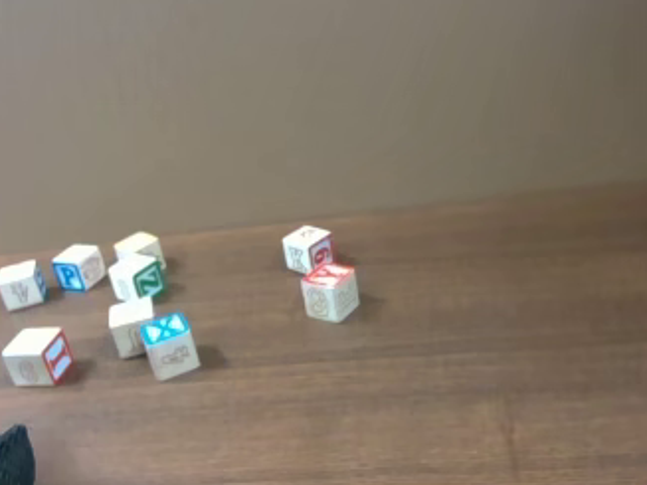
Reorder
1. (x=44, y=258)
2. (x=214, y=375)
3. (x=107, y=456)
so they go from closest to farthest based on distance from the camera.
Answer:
(x=107, y=456) → (x=214, y=375) → (x=44, y=258)

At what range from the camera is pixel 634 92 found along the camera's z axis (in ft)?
1.861

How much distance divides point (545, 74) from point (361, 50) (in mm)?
166

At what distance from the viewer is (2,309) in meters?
0.564

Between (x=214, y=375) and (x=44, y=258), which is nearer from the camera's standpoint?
(x=214, y=375)

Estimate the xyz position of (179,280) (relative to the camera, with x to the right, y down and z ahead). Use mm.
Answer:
(-126, 33, 568)

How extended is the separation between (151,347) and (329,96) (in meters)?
0.284

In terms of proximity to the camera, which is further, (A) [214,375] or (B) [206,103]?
(B) [206,103]

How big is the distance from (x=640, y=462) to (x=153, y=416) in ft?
0.914

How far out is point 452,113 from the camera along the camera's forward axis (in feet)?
1.924

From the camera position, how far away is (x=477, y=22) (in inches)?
21.55

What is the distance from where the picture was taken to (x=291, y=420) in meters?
0.381

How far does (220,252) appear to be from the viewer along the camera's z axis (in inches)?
23.87

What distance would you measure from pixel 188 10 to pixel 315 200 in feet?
0.686

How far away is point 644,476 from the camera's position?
30.5cm

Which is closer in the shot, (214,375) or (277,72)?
(214,375)

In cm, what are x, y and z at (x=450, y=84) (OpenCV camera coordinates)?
(11.5, -14.3, 57.4)

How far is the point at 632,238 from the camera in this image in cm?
51.0

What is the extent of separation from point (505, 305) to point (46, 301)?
0.387 metres

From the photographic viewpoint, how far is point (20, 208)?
656mm

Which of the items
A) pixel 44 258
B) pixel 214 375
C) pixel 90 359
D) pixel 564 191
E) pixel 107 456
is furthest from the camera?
pixel 44 258

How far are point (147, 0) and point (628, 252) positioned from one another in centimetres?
45.0

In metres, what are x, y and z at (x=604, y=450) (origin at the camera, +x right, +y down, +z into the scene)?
(0.144, 0.106, 0.324)
